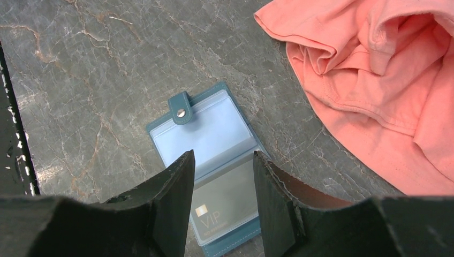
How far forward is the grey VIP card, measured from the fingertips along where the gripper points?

10 millimetres ahead.

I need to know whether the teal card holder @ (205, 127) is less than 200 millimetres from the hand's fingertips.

Yes.

